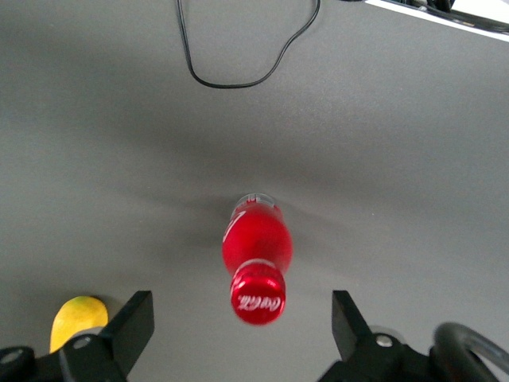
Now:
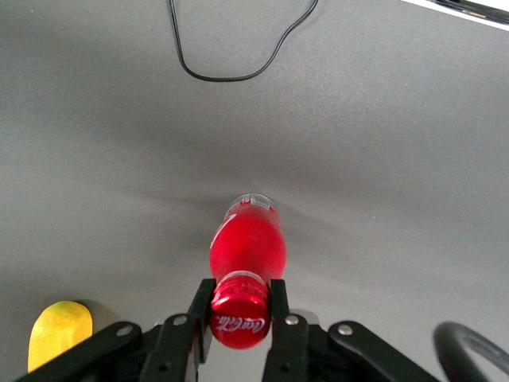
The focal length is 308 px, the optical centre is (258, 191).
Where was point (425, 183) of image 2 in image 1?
[421, 181]
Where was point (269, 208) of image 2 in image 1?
[273, 206]
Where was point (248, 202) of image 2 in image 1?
[254, 201]
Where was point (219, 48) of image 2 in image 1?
[226, 57]
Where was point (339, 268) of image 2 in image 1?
[340, 263]
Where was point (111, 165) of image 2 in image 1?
[125, 167]
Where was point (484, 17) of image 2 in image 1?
[473, 26]
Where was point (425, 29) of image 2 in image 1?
[418, 37]
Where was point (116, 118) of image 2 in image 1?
[129, 124]
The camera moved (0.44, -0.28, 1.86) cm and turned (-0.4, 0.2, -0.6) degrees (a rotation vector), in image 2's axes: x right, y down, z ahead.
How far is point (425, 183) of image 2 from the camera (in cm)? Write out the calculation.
In image 1: (421, 181)
Lens distortion: small
Corrected for the turn = (421, 181) rotated by (0.4, -0.2, 0.6) degrees = (420, 181)
Parallax in x = 420 - 425 = -5 px, too small to triangulate
Depth: about 30.1 cm
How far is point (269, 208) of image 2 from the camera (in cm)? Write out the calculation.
In image 1: (273, 206)
Lens distortion: small
Corrected for the turn = (273, 206) rotated by (0.4, -0.2, 0.6) degrees = (272, 204)
Parallax in y = 204 - 208 = -4 px, too small to triangulate
Depth: about 27.1 cm
